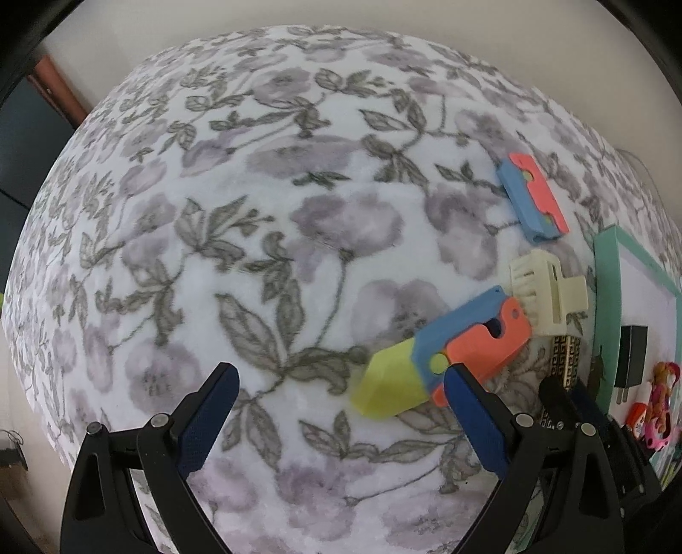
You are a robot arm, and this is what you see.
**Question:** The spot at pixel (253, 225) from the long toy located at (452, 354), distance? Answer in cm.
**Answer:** Around 13.8 centimetres

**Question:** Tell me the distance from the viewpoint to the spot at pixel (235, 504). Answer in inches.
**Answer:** Around 4.7 inches

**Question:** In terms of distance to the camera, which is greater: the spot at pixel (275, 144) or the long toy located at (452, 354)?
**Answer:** The spot at pixel (275, 144)

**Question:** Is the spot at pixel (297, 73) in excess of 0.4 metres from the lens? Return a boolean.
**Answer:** False

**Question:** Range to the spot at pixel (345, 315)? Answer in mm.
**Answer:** Around 144 millimetres

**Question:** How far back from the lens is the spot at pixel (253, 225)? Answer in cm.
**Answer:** Around 15.7 centimetres

